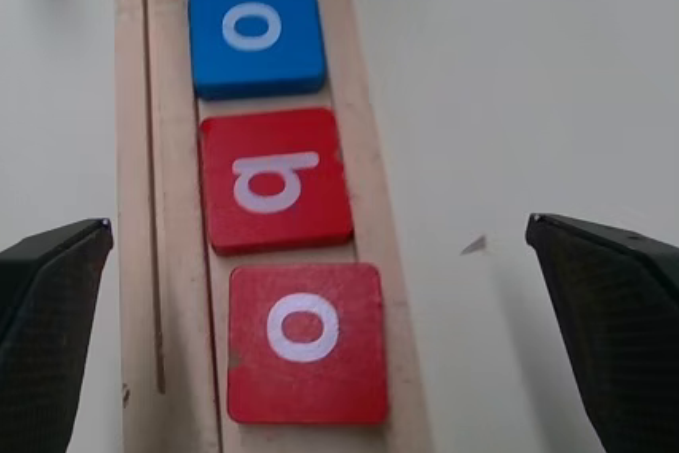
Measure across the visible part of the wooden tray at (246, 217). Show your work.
Real size: about 5.7 cm
Opposite edges: (119, 221), (389, 214)
Size in pixels = sqrt((389 - 119)^2 + (221 - 214)^2) = 270 px
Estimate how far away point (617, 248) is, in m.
0.080
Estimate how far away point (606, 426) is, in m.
0.082
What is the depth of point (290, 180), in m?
0.130
